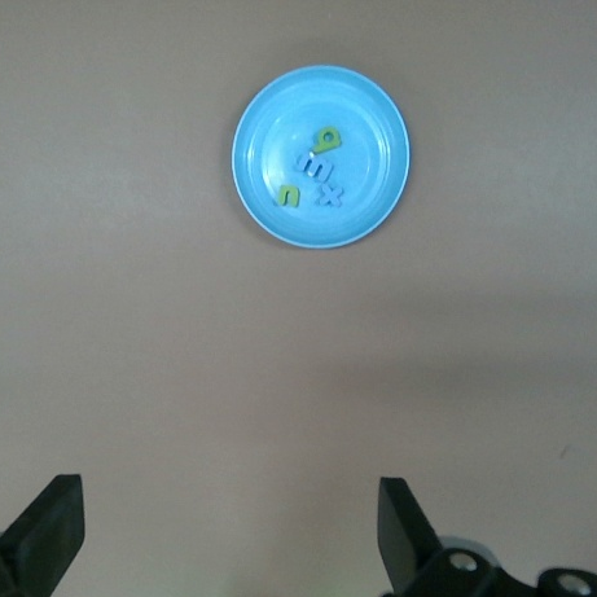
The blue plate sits 58 centimetres from the camera.
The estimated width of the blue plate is 20 centimetres.
